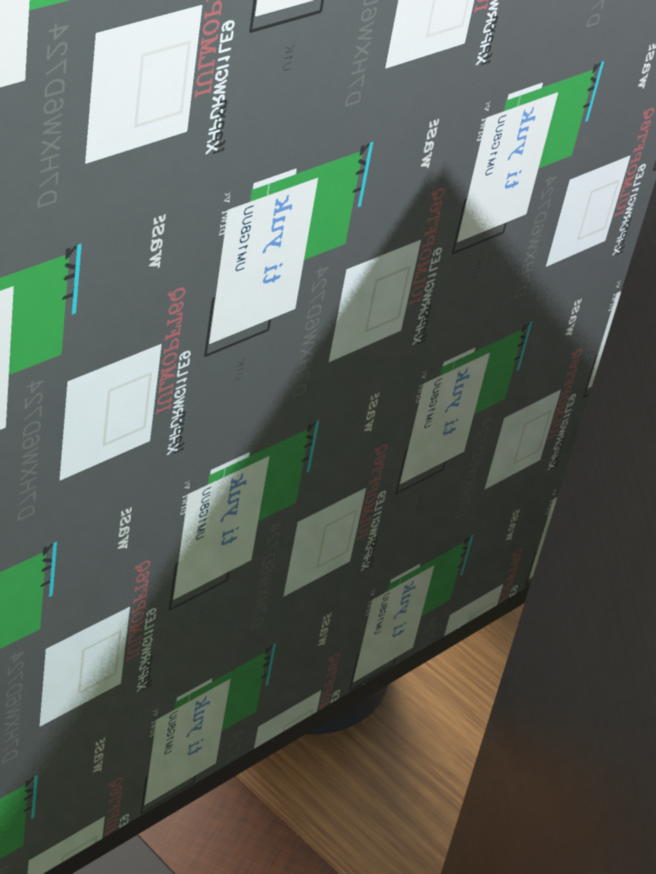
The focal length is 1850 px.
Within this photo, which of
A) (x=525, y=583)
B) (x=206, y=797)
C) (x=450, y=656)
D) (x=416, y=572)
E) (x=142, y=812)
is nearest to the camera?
(x=142, y=812)

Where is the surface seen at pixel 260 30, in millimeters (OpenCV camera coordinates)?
(-16, -98, 442)

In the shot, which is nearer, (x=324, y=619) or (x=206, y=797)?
(x=324, y=619)

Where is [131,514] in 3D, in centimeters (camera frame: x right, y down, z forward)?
(-5.5, 2.2, 52.0)

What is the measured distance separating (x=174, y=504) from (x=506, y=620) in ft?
1.36

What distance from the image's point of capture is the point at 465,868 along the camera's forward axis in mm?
614

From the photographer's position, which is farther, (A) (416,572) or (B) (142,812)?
(A) (416,572)

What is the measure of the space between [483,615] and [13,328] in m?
0.33

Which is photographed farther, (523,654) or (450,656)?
(450,656)

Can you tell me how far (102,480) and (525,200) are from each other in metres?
0.17

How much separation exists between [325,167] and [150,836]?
0.39 metres

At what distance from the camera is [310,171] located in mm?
488

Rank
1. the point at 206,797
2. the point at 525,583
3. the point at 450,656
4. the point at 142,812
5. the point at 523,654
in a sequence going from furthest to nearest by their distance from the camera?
1. the point at 450,656
2. the point at 206,797
3. the point at 525,583
4. the point at 142,812
5. the point at 523,654

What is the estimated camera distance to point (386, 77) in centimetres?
48.7

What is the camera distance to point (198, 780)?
2.099ft

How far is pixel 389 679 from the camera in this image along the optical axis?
70.3 centimetres

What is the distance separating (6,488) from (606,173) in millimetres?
234

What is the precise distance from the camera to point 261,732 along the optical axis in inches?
25.69

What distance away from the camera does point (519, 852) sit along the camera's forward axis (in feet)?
1.79

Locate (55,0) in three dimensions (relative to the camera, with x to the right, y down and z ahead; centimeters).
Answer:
(-5.8, -9.3, 39.2)

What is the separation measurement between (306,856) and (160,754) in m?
0.20

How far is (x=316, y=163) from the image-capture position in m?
0.49

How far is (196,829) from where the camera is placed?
31.14 inches
